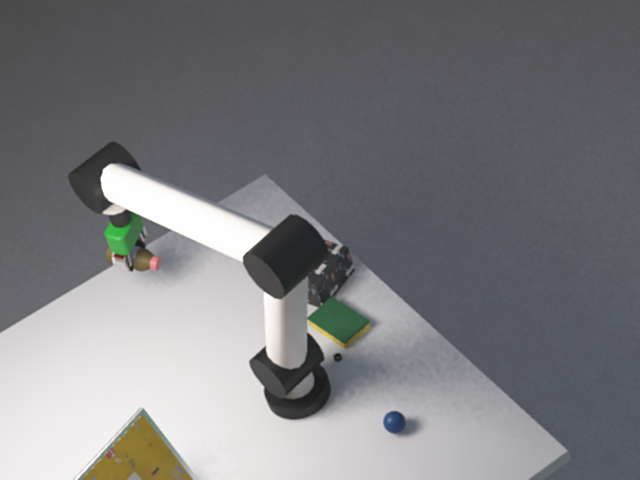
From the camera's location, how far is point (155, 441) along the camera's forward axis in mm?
2308

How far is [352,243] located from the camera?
3862mm

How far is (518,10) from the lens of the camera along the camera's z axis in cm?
452.6

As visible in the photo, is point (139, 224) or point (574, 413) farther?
point (574, 413)

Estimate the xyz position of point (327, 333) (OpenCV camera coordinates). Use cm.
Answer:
(1.5, 18.9, 256.5)

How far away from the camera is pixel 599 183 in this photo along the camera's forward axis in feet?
12.503

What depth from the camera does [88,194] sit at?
243.7 cm

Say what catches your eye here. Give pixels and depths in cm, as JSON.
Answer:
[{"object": "sponge", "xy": [339, 322], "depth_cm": 256.9}]

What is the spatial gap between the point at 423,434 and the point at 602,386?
1069mm

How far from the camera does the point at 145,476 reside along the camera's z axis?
2.296 m

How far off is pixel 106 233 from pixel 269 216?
0.450 metres

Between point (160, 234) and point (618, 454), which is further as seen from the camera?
point (160, 234)

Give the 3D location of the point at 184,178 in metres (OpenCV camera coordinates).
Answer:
(-0.457, -0.207, 4.265)

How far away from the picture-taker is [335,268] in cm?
263.1

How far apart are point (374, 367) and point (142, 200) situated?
1.862 feet

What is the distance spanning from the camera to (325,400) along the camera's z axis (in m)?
2.448

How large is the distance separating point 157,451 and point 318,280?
0.510 m

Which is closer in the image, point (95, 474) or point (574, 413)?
point (95, 474)
